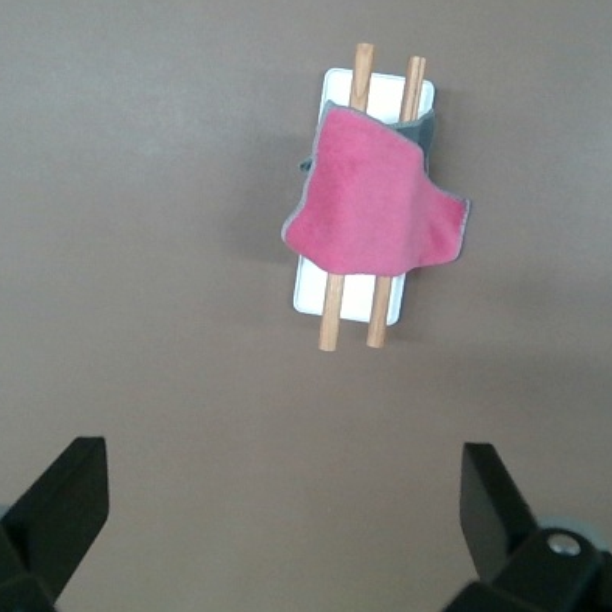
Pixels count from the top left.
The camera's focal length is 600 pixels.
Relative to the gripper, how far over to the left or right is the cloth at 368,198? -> For the cloth at 368,198: 46 millimeters to the right.
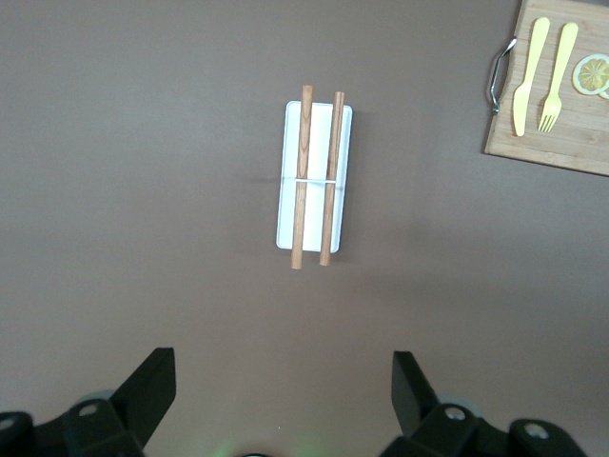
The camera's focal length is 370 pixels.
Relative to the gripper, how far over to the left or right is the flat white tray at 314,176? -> For the flat white tray at 314,176: 20 millimeters to the right.
